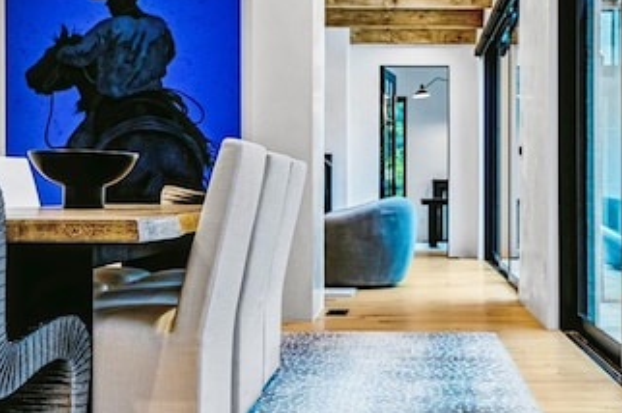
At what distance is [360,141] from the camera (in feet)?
36.1

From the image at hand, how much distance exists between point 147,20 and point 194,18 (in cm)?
27

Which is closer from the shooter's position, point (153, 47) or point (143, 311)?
point (143, 311)

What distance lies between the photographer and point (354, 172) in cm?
1105

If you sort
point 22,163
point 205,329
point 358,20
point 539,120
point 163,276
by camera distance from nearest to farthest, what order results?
point 205,329
point 163,276
point 22,163
point 539,120
point 358,20

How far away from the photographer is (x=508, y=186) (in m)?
8.78

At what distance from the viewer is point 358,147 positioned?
11.0m

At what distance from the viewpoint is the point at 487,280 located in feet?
26.4

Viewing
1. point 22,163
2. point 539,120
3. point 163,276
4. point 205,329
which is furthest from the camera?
point 539,120

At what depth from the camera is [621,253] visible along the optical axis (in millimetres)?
3832

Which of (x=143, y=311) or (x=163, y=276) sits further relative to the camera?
(x=163, y=276)

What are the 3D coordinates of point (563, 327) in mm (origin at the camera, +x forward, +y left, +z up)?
(5016, -1416, -681)

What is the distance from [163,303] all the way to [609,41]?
2.76 m

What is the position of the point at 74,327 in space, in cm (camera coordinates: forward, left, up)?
(228, 56, -29)

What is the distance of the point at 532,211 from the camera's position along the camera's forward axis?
19.1 feet

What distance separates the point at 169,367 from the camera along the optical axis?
7.83ft

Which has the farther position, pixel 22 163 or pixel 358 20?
pixel 358 20

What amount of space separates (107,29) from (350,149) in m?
5.61

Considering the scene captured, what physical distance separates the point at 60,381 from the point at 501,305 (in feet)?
14.3

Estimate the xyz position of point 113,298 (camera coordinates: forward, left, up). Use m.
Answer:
(2.70, 0.56, -0.26)

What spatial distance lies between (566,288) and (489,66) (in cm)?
559

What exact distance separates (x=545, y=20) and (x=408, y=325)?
1976 millimetres

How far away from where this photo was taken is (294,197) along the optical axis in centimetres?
368
